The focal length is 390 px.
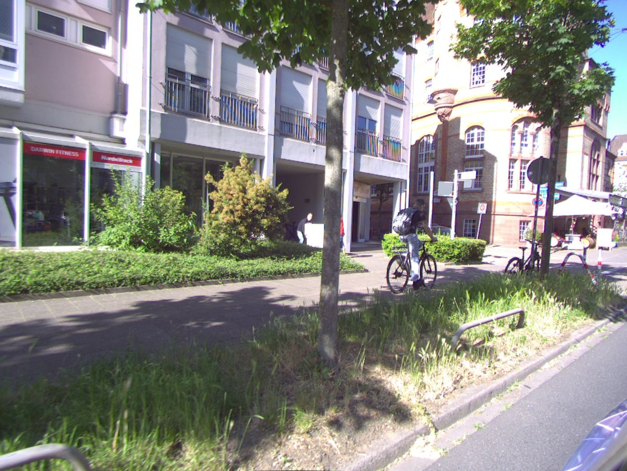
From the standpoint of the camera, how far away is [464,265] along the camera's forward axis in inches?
513

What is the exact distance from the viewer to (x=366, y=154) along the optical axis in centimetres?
1664

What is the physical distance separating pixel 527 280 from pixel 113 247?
7.95 meters

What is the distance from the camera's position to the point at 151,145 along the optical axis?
1088 cm

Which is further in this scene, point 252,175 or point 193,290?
point 252,175

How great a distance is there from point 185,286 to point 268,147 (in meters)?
7.41

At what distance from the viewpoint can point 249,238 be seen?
916 centimetres

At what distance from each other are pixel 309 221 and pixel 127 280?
346 inches

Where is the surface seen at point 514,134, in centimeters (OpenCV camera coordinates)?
(1501, -724, 2969)

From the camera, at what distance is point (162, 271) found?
6609mm

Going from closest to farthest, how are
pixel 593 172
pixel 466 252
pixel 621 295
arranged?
pixel 621 295, pixel 466 252, pixel 593 172

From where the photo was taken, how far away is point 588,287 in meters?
8.38

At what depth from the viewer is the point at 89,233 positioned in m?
9.24

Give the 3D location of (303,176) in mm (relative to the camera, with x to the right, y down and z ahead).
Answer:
(-506, -2610, 17902)

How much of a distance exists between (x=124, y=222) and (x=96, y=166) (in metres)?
2.53

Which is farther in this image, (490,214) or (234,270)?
(490,214)

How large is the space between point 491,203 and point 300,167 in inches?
774

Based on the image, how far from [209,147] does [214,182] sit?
4380 mm

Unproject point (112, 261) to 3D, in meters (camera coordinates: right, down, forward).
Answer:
(-3.41, 0.43, 6.45)

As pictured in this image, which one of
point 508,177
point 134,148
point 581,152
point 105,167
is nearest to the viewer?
point 105,167

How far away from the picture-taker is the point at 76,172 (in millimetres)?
15084

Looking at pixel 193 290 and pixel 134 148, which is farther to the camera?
pixel 134 148

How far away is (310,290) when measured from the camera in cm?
710
